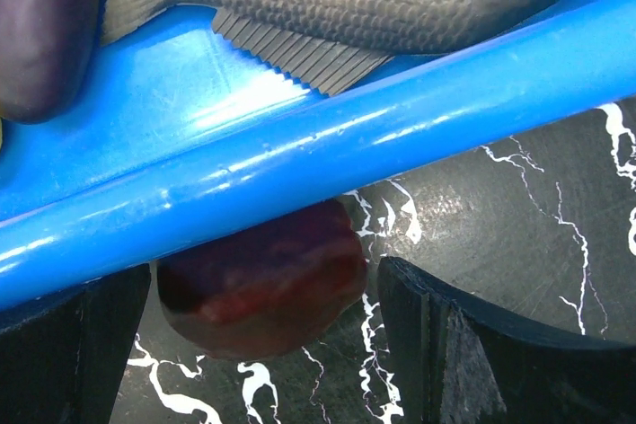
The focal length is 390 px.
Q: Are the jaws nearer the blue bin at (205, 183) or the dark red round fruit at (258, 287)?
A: the dark red round fruit
